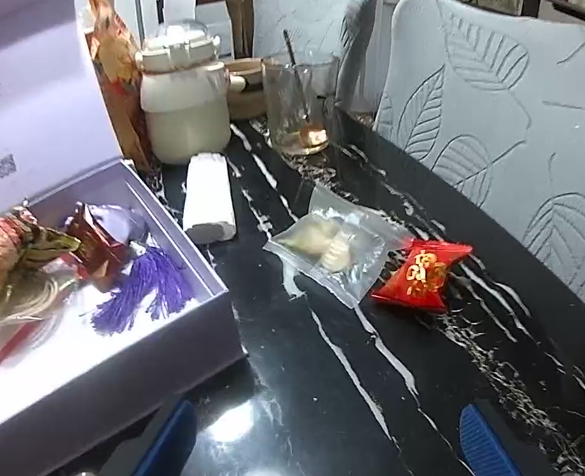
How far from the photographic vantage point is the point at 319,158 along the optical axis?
44.1 cm

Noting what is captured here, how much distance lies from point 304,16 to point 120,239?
652 millimetres

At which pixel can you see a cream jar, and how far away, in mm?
(186, 111), 390 mm

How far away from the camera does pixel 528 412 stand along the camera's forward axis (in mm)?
191

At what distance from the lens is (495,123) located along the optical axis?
0.384 metres

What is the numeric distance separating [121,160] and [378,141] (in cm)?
30.5

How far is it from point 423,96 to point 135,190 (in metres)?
0.358

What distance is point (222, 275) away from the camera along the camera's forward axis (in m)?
0.299

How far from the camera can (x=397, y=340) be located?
24.4 cm

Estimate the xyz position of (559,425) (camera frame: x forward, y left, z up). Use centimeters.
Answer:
(18.1, -16.7, -11.2)

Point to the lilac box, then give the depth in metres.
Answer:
(174, 349), 0.197 metres

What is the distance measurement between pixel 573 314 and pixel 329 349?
0.669 feet

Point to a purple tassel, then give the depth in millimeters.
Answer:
[145,288], 279 millimeters

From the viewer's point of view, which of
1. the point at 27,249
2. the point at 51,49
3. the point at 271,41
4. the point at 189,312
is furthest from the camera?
the point at 271,41

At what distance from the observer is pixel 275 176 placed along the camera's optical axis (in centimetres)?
41.3

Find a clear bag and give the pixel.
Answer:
(336, 245)

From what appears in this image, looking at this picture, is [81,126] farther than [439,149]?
No

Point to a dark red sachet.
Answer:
[96, 244]

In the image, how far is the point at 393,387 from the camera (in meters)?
0.217

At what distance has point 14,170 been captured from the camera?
0.961ft

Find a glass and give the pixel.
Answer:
[300,104]

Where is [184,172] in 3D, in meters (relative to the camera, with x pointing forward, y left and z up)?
(0.431, 0.123, 0.077)
